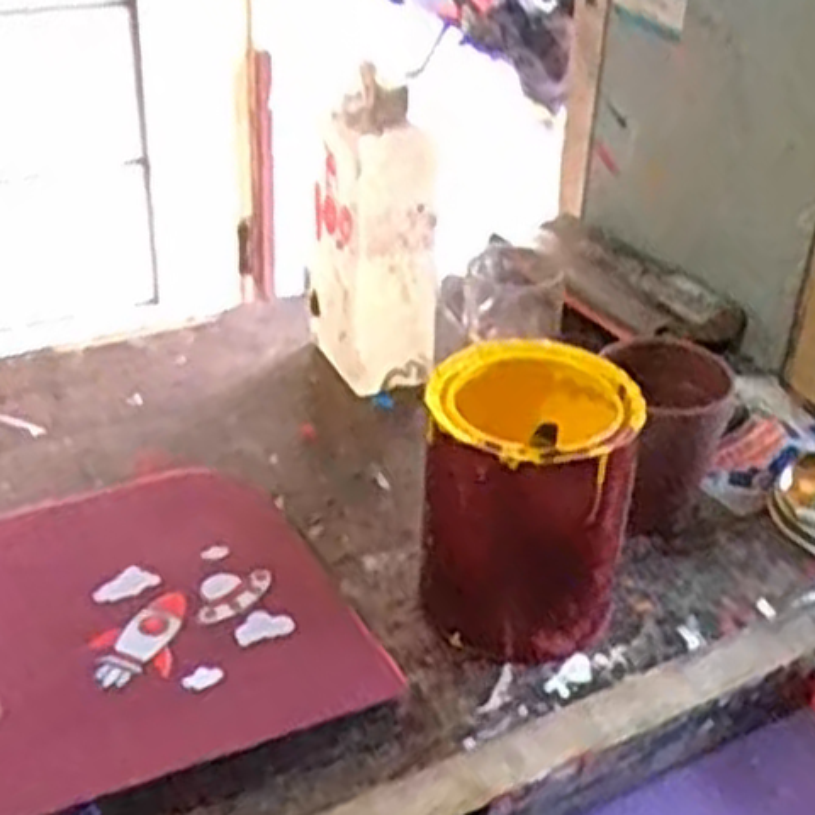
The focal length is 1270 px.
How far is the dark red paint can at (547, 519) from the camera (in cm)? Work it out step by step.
Opposite edges: (532, 338), (532, 663)
True size ~ 17.8 cm
Apparent size = 663 - 338 = 325 px
Distance from the camera = focal length * true size / apparent size = 1270 * 17.8 / 325 = 69.6 cm
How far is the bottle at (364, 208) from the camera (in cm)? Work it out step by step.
Opposite edges: (370, 62), (370, 396)
True size ~ 23.6 cm
Apparent size = 396 - 62 = 334 px
Distance from the camera = focal length * true size / apparent size = 1270 * 23.6 / 334 = 89.7 cm
